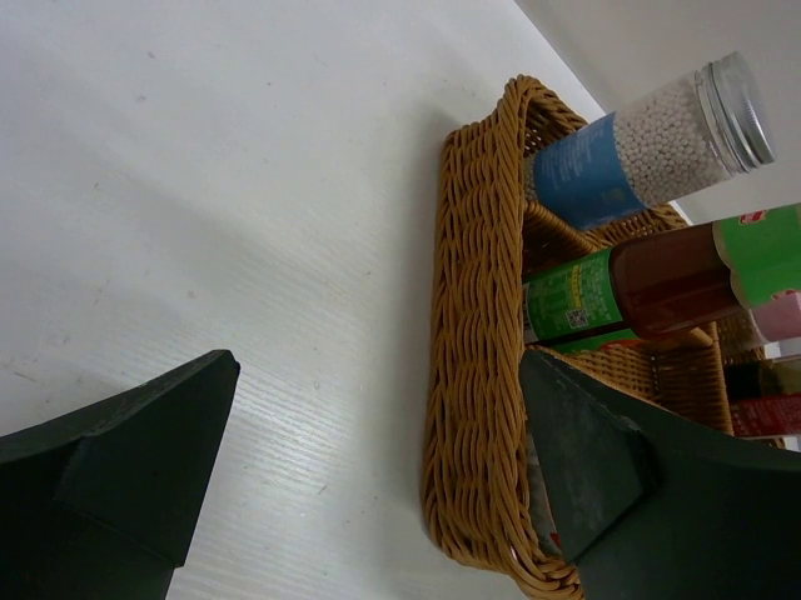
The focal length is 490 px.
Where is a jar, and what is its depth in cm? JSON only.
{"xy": [696, 131], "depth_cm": 23.3}
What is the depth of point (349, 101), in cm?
28.6
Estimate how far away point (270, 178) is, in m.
0.24
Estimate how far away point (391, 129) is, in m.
0.30
